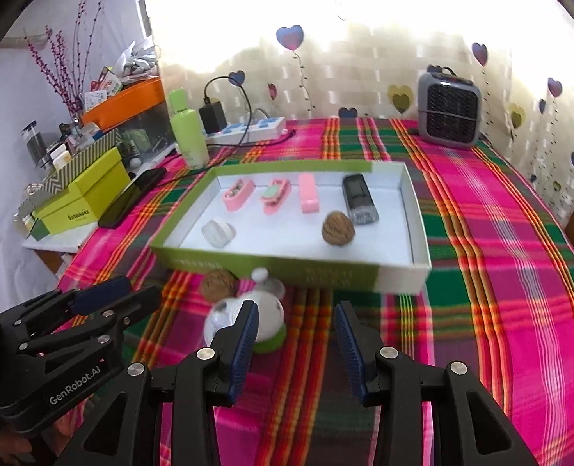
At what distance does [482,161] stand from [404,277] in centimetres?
32.7

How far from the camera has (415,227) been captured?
0.602ft

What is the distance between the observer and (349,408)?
11.3cm

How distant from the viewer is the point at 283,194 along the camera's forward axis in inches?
10.56

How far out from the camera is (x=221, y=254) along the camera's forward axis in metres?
0.179

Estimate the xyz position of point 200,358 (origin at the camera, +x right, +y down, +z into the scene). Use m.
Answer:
(-0.030, 0.043, 0.071)

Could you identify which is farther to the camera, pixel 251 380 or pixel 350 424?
pixel 251 380

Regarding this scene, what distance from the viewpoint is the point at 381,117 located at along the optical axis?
0.501 metres

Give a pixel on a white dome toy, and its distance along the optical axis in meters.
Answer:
[269, 317], 0.137 meters

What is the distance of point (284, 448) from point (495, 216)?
303 millimetres

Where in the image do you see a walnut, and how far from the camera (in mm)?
[338, 227], 194 mm

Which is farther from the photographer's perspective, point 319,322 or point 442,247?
point 442,247

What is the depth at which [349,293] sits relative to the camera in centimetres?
17.4

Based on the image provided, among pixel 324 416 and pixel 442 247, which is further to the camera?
pixel 442 247

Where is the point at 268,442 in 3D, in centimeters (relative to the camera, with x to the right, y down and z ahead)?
(-1.3, 12.5, 10.3)

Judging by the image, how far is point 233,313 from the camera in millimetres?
146

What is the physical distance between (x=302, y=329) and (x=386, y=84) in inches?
21.81

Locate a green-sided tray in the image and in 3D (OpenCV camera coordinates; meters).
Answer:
[416, 219], at (0.109, -0.013, 0.181)

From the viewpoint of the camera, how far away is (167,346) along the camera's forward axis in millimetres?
164

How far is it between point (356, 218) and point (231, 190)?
0.152 metres
